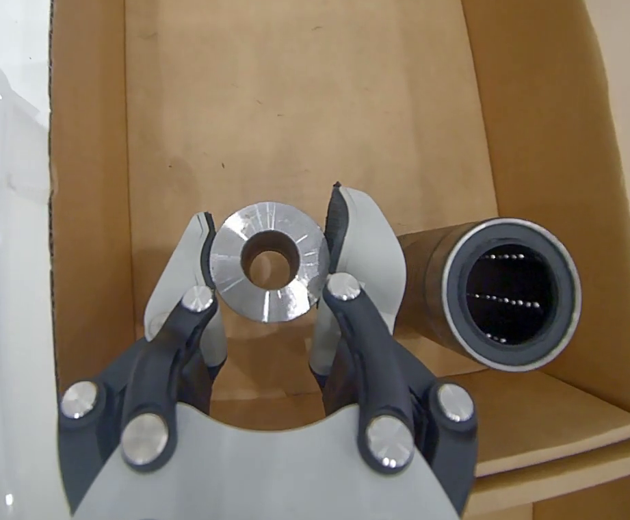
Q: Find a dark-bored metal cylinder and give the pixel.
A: [509, 293]
